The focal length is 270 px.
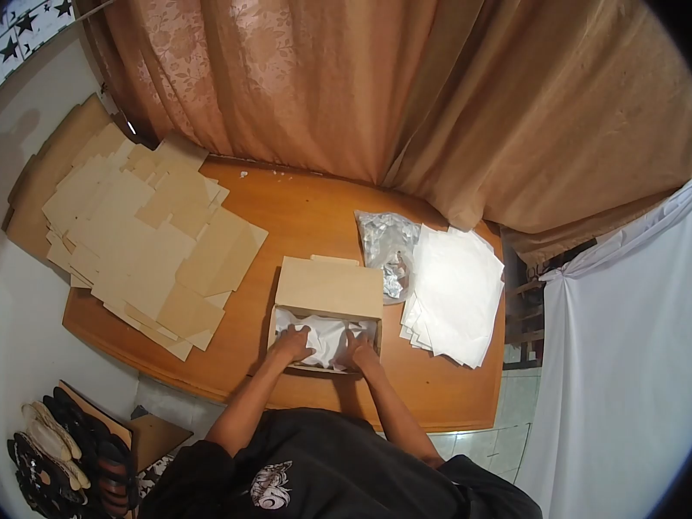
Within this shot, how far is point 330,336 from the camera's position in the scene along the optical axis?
68.6 centimetres

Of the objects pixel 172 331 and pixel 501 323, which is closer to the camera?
pixel 172 331

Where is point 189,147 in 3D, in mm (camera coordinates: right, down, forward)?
(-539, -396, 756)

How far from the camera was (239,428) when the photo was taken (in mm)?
354

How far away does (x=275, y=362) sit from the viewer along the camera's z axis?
47.3 cm

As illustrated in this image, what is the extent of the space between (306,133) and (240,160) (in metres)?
0.312

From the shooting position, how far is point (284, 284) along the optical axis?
0.628 metres

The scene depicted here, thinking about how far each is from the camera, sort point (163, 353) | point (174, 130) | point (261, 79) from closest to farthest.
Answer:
point (261, 79) < point (163, 353) < point (174, 130)

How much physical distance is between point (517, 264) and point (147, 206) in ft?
6.821

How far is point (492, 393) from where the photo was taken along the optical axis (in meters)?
0.699

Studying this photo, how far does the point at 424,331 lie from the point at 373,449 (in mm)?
450

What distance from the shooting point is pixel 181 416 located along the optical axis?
40.80 inches

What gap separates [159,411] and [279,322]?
1098 mm

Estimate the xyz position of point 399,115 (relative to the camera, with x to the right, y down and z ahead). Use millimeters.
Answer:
(139, -362, 593)

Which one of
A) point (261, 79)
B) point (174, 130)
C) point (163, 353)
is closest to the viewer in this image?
point (261, 79)

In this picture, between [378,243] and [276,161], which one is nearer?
[378,243]

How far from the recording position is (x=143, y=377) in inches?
42.24

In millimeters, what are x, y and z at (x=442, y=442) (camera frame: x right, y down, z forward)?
(598, 1089, 1248)

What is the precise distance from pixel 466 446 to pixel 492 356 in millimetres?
987

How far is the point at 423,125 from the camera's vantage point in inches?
23.55

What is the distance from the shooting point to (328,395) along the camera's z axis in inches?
24.97

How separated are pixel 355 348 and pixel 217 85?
29.23 inches
